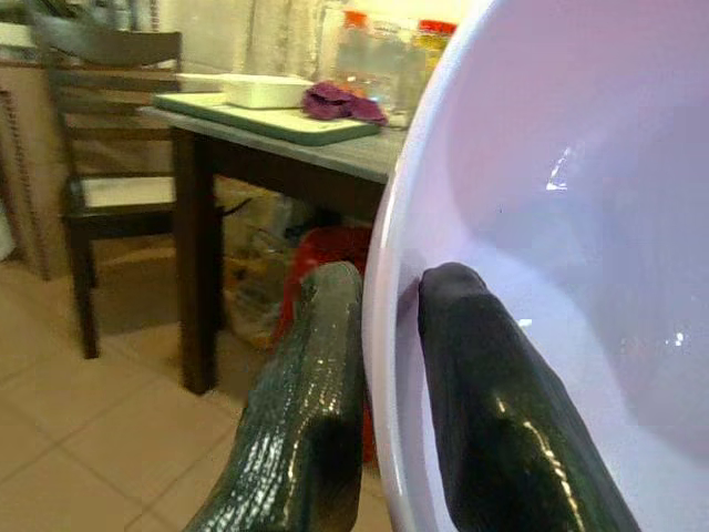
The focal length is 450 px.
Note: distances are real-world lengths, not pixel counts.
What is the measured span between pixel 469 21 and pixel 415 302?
0.051 m

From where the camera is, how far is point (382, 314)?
0.071 m

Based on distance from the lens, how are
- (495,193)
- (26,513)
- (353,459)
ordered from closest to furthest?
(353,459) → (495,193) → (26,513)

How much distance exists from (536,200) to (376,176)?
1.934 ft

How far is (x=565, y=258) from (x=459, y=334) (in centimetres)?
6.3

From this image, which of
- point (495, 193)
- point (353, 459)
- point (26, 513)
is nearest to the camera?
point (353, 459)

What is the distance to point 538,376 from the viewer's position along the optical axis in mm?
62

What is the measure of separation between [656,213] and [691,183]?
0.033 feet

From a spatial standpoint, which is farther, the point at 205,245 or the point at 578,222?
the point at 205,245

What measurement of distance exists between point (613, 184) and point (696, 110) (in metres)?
0.023

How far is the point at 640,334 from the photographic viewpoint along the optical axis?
4.67 inches

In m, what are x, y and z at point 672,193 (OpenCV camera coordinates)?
(0.081, -0.017, 0.113)

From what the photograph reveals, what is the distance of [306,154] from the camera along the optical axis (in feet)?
2.421

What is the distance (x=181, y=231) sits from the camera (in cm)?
93.2

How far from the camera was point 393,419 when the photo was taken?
0.069 meters

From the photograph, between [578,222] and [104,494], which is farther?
[104,494]

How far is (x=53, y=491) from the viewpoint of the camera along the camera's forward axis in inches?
35.11

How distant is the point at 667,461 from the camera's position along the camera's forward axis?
0.383 feet

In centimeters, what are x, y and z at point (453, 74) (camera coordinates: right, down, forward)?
(1.5, -2.7, 6.5)

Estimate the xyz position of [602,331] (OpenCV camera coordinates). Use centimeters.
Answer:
(6.6, 1.9, 11.9)

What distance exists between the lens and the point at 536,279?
0.377 ft

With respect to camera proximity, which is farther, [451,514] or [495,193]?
[495,193]

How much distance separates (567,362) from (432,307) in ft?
0.199
